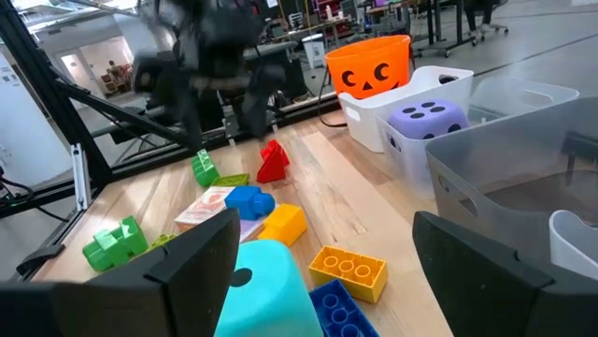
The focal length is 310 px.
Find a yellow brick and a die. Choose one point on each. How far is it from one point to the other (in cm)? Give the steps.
Yellow brick: at (285, 224), depth: about 34.2 cm
Die: at (424, 120), depth: about 36.3 cm
Offset across the image: about 20.4 cm
Depth offset = 36.3 - 34.2 = 2.1 cm
Total distance = sqrt(offset across the image^2 + depth offset^2) = sqrt(20.4^2 + 2.1^2) = 20.5 cm
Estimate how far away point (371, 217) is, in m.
0.362
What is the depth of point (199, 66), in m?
0.343
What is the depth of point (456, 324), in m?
0.083
